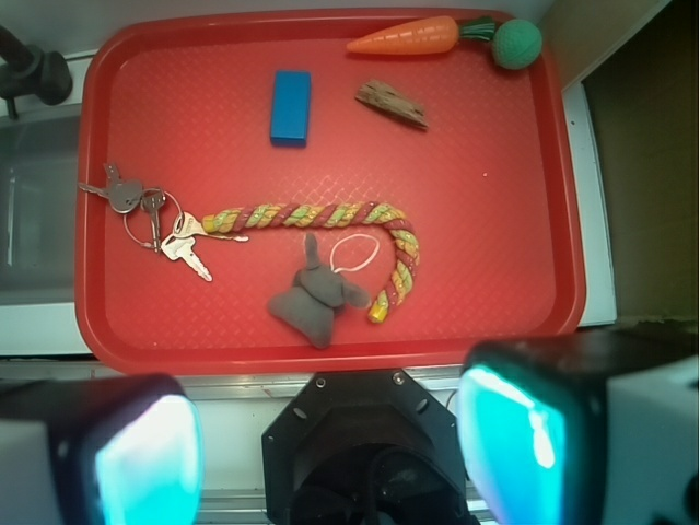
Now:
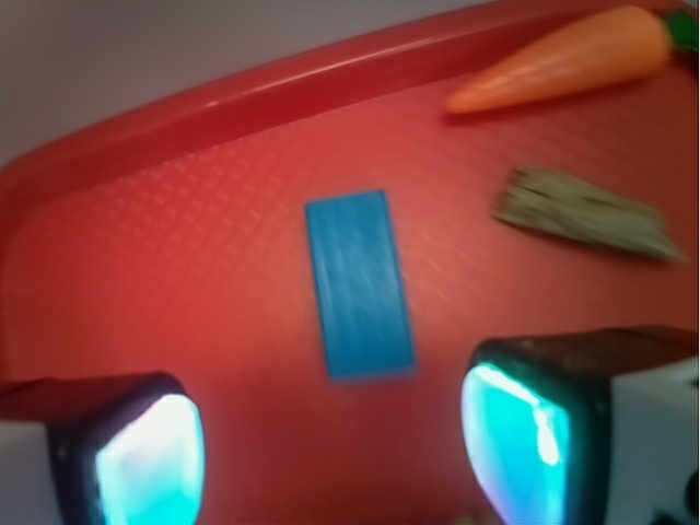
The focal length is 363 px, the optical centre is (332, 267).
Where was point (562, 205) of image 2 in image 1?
[379, 93]
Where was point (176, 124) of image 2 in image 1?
[226, 27]
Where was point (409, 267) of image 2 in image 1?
[315, 110]
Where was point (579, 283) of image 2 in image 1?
[383, 131]
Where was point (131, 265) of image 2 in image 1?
[189, 85]
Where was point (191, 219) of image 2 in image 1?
[223, 71]
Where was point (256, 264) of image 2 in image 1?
[249, 96]
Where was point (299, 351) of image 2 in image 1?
[259, 135]
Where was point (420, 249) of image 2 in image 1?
[321, 104]
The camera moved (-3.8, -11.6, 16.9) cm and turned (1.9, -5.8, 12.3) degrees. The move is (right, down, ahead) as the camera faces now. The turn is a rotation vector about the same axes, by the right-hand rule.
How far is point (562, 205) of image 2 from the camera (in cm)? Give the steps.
Match in image 1: (379, 93)
Lens distortion: too large to triangulate
Estimated depth ≈ 11.2 cm
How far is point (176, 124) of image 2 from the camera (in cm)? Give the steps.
Match in image 1: (226, 27)
Lens distortion: too large to triangulate
Estimated depth ≈ 13.8 cm
